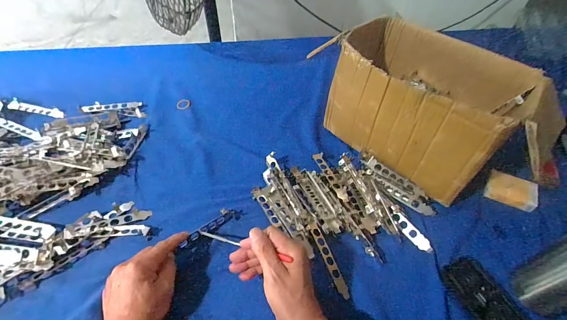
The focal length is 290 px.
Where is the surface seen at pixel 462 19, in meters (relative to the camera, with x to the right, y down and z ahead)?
(0.798, -0.622, 1.277)

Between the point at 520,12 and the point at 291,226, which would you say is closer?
the point at 291,226

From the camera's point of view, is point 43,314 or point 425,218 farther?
point 425,218

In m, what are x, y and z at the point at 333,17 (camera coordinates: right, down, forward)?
(0.192, -0.544, 1.106)

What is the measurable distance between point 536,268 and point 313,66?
2.102 ft

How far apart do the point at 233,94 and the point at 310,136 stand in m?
0.239

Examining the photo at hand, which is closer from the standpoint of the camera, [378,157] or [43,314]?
[43,314]

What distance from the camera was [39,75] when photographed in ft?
2.502

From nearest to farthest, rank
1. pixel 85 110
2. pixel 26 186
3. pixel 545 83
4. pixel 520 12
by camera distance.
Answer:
pixel 545 83
pixel 26 186
pixel 85 110
pixel 520 12

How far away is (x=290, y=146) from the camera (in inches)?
22.96

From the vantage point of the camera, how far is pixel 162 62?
0.810 meters

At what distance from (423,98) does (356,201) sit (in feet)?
0.644

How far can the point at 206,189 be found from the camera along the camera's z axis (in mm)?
522

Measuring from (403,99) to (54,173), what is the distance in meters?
0.588

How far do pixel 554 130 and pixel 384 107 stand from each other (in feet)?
0.803

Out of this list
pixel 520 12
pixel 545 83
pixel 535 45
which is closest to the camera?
pixel 545 83

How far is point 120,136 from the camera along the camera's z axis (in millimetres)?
586

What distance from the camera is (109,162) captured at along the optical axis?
532 millimetres

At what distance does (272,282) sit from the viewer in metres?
0.331

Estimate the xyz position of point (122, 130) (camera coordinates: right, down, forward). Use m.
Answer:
(-0.324, -0.058, 0.594)

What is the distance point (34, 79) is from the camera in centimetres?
75.0

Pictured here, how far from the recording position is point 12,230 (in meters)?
0.448

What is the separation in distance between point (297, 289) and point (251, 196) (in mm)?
212
